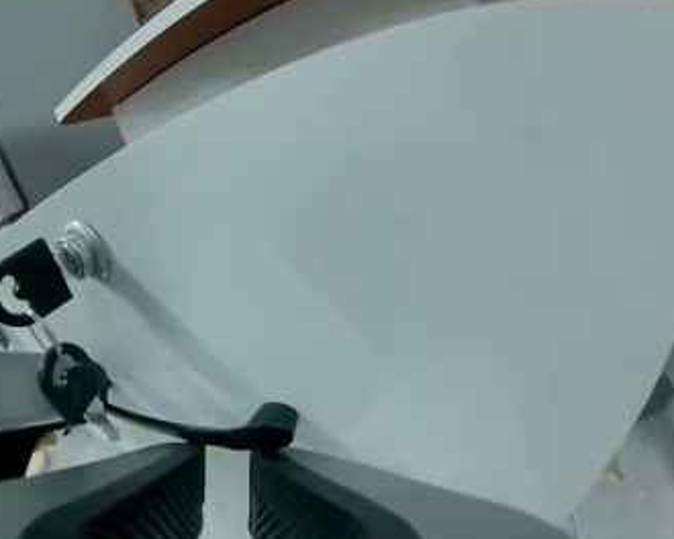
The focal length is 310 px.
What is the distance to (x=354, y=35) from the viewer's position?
0.624ft

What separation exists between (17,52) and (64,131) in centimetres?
18.2

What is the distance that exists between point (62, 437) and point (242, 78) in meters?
1.190

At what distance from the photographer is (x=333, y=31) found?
191mm

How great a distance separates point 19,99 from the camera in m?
0.311

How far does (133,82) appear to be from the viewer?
0.209 meters

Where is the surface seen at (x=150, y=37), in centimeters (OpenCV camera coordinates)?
(-10.7, -15.6, 15.2)

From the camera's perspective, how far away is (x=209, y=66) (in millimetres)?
212

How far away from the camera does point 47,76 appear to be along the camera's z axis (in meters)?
0.361

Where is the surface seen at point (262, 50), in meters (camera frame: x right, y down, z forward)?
(-0.044, -0.162, 0.202)

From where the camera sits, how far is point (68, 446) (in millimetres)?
644

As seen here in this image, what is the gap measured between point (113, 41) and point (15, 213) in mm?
492

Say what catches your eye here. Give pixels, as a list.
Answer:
- panel (436, 192)
- keyed lock (80, 256)
- black tag (21, 280)

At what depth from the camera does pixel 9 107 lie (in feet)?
0.967
